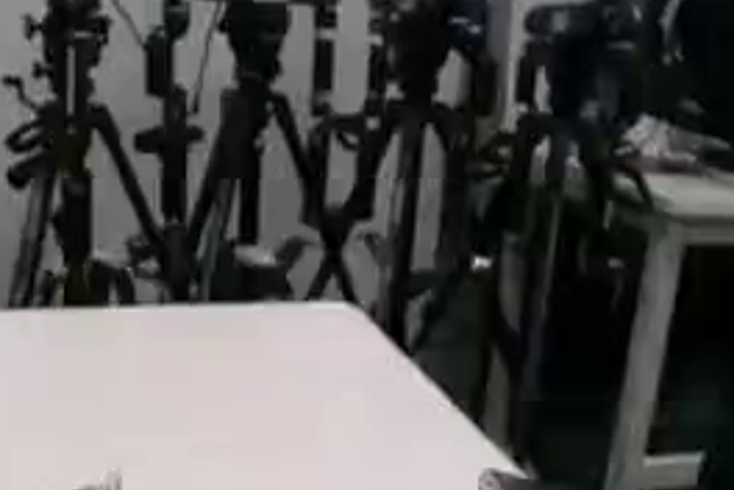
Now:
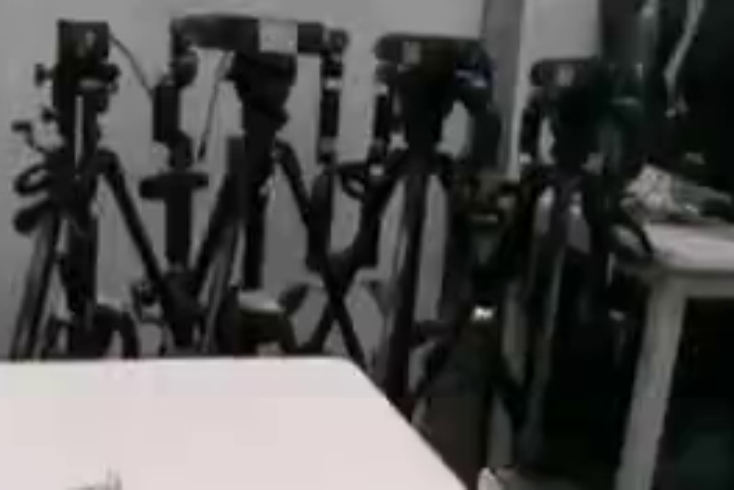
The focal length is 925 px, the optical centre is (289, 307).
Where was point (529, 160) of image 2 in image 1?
[526, 109]
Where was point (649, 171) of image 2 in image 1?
[645, 119]
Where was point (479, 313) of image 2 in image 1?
[478, 263]
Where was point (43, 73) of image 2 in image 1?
[33, 26]
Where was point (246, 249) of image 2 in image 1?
[241, 203]
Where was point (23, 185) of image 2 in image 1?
[15, 142]
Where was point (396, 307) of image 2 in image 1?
[393, 259]
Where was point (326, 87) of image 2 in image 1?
[320, 38]
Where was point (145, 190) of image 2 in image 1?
[140, 145]
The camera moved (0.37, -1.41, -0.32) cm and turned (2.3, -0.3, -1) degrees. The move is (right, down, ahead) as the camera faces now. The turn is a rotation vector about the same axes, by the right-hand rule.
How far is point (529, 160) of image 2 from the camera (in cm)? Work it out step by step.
Same point in image 1: (526, 109)
Lens distortion: small
Corrected for the turn = (526, 109) rotated by (-2.3, 0.3, 1) degrees = (532, 151)
Shift in y = 151 − 160 = -9 px, too small to triangulate
Depth by eye ≈ 162.4 cm
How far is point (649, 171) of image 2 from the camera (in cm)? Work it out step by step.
Same point in image 1: (645, 119)
Lens distortion: small
Corrected for the turn = (645, 119) rotated by (-2.3, 0.3, 1) degrees = (651, 163)
Shift in y = 163 − 171 = -8 px, too small to triangulate
Depth by eye ≈ 184.2 cm
